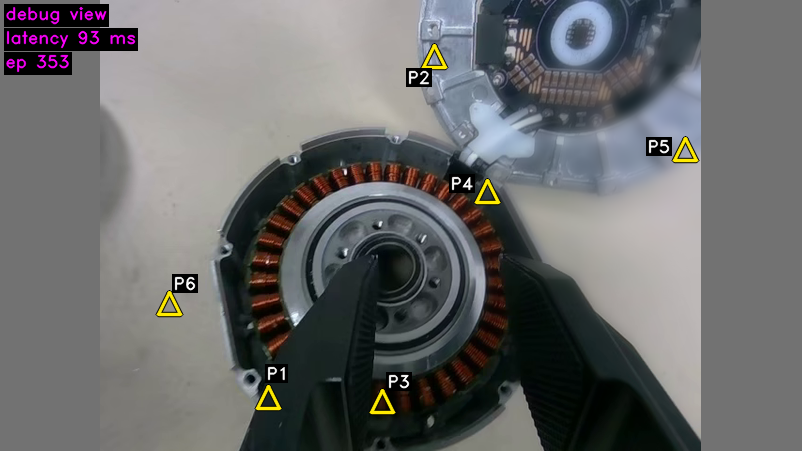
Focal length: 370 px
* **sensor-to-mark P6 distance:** 0.11 meters
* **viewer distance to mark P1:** 0.05 meters
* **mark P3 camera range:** 0.09 meters
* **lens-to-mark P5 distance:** 0.10 meters
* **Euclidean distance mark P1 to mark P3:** 0.05 meters
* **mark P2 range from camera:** 0.11 meters
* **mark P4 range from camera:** 0.12 meters
